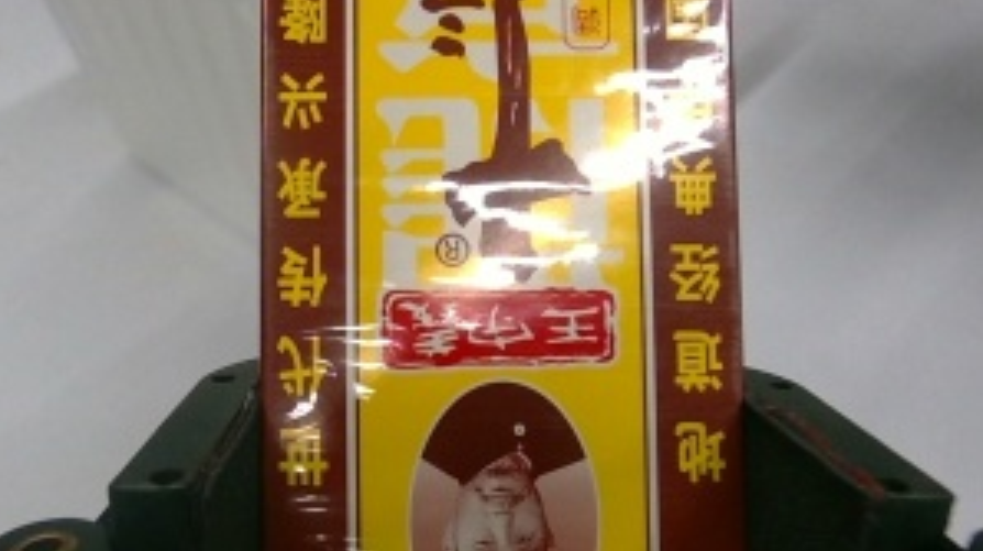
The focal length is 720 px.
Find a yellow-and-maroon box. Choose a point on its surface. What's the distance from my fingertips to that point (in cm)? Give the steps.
Where the fingertips would meet: at (487, 410), depth ≈ 11.2 cm
Yellow-and-maroon box: at (503, 354), depth ≈ 7.8 cm
Forward = object depth − fingertip depth = 7.8 − 11.2 = -3.4 cm
Right of the fingertips ≈ -0.2 cm
Down from the fingertips ≈ -0.8 cm
Distance = √(forward² + right² + down²) = √((-3.4)² + (-0.2)² + (-0.8)²) = 3.5 cm
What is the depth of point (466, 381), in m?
0.078
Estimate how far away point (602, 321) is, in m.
0.078
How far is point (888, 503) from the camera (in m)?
0.060
